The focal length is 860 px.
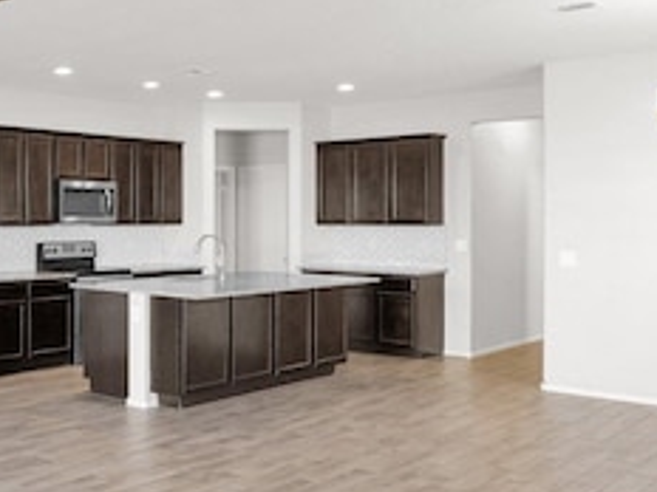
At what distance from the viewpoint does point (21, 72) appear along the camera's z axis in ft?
23.3

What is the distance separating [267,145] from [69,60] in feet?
15.8

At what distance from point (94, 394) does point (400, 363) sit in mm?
3487

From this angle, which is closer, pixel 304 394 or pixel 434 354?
pixel 304 394

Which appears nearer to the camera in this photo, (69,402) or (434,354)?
(69,402)

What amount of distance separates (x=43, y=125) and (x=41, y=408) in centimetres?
336

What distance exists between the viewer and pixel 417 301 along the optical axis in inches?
369

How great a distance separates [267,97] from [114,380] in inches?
155

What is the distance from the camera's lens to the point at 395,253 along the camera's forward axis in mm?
10086

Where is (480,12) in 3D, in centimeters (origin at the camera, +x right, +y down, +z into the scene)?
(87, -145, 570)

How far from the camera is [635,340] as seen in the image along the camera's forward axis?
754 cm

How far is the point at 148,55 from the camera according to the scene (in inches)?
259

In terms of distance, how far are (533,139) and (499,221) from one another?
1352mm

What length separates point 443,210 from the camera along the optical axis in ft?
31.7

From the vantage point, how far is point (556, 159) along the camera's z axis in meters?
7.74

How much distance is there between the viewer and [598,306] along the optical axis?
7.66 meters

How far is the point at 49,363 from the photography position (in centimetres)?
786

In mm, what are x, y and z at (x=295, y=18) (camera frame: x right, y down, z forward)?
(-238, -1463, 5608)

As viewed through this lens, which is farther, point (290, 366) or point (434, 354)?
point (434, 354)

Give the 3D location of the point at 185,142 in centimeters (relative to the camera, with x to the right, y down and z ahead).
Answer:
(-168, -120, 988)

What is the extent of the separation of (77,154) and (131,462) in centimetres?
444
